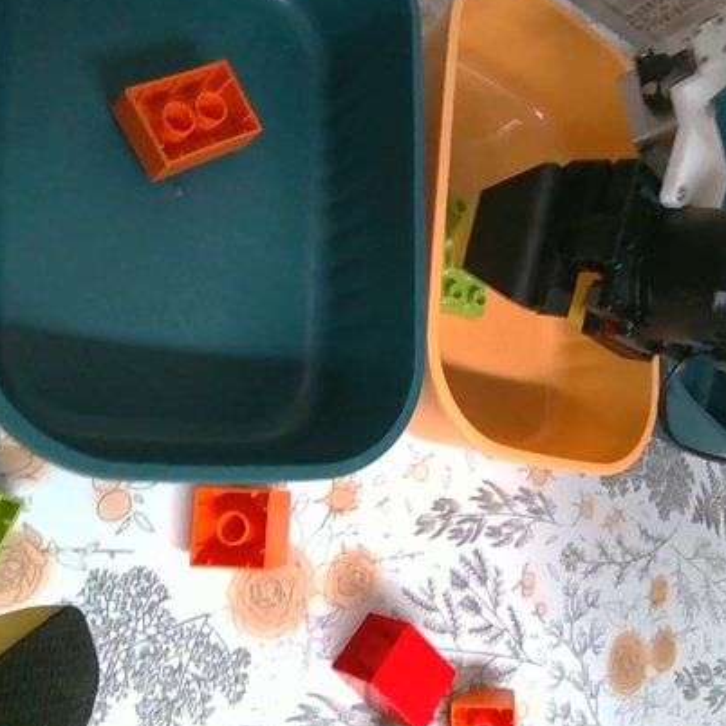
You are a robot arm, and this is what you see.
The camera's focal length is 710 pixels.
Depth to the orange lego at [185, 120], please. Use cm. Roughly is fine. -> roughly 28cm
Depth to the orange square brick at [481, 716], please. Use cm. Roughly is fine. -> roughly 35cm
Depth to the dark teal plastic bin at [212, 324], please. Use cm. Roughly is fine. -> roughly 30cm
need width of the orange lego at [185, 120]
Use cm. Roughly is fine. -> roughly 3cm
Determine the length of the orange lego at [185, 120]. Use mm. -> roughly 50mm
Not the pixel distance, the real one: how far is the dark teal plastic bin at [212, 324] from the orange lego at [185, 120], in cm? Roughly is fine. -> roughly 8cm
